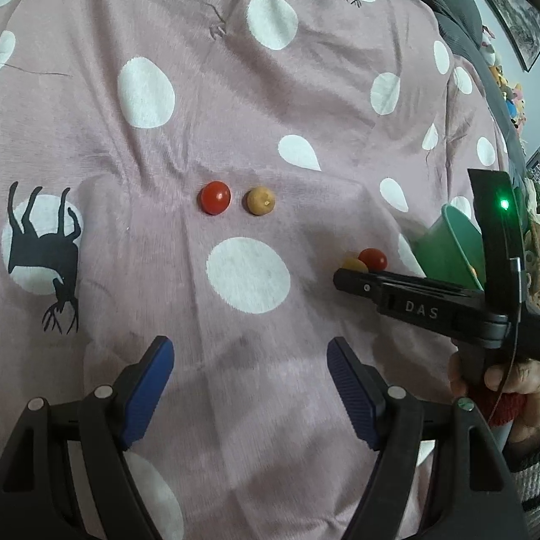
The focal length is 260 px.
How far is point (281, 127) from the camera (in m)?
0.28
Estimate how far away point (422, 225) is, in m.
0.36
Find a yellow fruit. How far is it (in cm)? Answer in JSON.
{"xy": [354, 264], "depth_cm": 21.8}
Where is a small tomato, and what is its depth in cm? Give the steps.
Location: (214, 198)
Endpoints: (214, 180), (214, 215)
Size in pixels = 215 - 180 = 35 px
True size ≈ 3.1 cm
Depth = focal length · true size / size in pixels = 260 · 3.1 / 35 = 23.0 cm
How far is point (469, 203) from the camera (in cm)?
39.1
